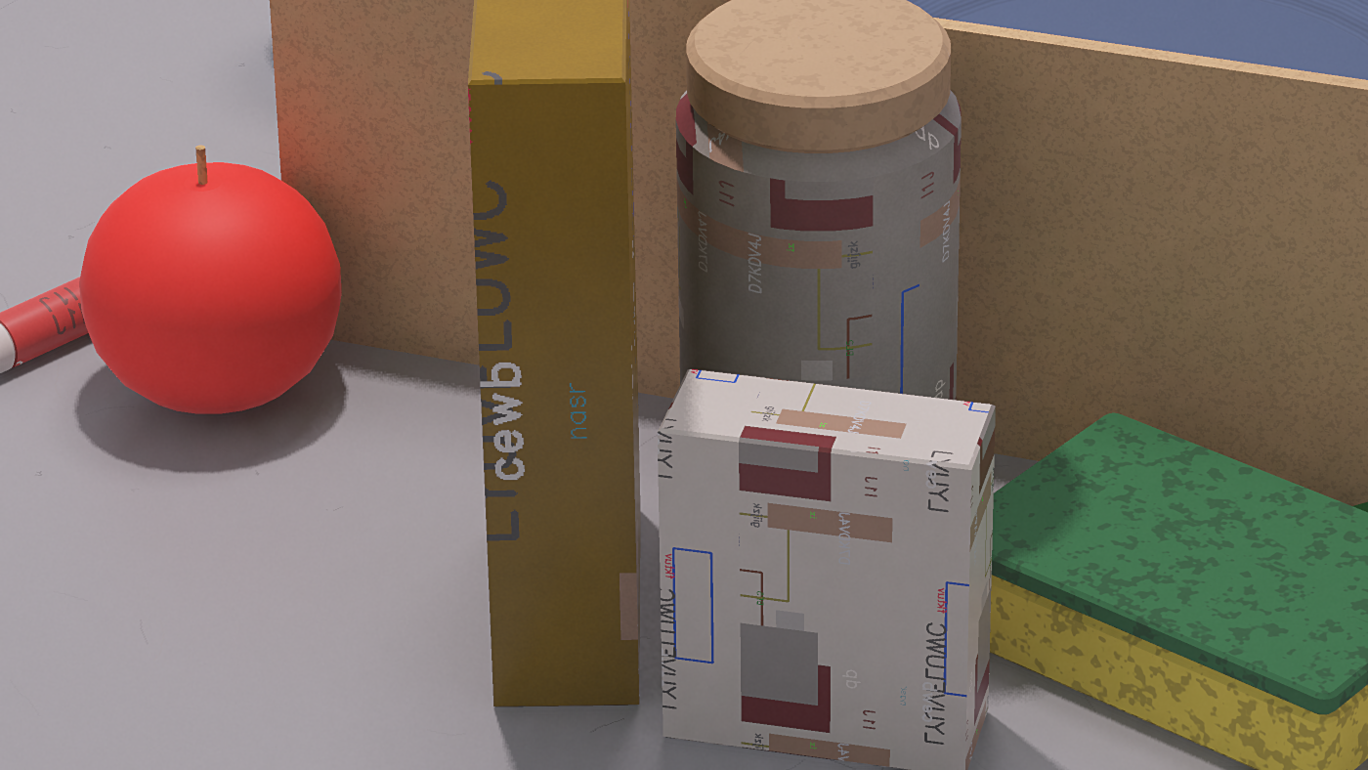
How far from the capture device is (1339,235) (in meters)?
1.160

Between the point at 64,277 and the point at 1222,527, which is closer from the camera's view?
the point at 1222,527

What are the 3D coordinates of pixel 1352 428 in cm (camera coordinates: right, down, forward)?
(16.7, 1.1, 118.5)

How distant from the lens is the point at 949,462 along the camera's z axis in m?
1.061

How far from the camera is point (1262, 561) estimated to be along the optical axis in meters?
1.127

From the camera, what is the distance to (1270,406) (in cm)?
119.0

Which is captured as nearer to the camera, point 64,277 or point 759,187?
point 759,187

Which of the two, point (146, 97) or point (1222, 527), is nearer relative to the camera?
point (1222, 527)

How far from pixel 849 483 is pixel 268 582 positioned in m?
0.180

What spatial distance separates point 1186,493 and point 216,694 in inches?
9.41

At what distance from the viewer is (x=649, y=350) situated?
4.087ft

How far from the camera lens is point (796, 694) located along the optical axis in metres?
1.103

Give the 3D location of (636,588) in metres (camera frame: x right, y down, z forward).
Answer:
(-0.011, 0.048, 1.113)

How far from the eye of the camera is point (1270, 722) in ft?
3.585

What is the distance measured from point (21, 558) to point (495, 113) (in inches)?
8.44

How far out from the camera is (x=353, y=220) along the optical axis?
125.7 centimetres

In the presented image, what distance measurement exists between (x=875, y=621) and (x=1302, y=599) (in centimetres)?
10.4
